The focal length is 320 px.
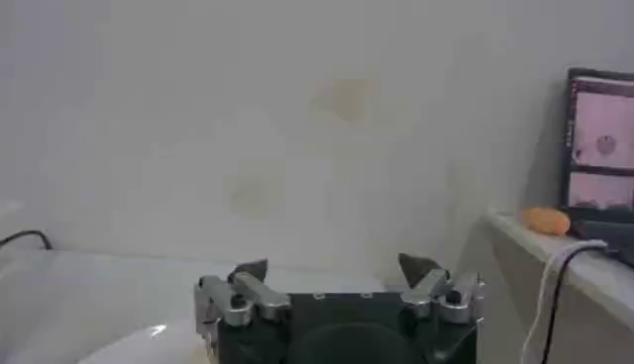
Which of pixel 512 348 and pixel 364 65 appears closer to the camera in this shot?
pixel 364 65

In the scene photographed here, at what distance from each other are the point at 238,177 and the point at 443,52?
0.426 metres

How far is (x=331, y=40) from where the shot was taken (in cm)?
54.0

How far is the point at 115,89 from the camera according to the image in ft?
1.727

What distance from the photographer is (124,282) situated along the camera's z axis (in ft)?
1.758

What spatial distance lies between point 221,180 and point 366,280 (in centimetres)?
32.7

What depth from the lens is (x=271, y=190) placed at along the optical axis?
595 millimetres

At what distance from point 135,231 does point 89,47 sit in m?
0.316

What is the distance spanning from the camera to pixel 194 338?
0.402m

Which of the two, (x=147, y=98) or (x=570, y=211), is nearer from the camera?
(x=147, y=98)

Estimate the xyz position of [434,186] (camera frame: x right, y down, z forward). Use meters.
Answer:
(0.224, -0.001, 0.628)

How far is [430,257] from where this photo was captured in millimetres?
668

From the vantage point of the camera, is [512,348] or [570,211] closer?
[570,211]

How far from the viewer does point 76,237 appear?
1.913 ft

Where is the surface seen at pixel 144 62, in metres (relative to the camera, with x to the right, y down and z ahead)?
(-0.285, -0.201, 0.520)

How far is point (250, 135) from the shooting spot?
566 millimetres

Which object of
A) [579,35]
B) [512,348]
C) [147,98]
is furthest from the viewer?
[512,348]

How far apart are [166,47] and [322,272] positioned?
470mm

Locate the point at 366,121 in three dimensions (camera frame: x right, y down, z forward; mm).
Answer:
(84, -118, 581)

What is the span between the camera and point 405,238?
65.1cm

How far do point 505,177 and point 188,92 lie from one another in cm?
61.5

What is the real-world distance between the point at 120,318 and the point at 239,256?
22.0 centimetres

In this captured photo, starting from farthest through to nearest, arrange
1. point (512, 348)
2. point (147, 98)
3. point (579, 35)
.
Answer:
point (512, 348) > point (579, 35) > point (147, 98)
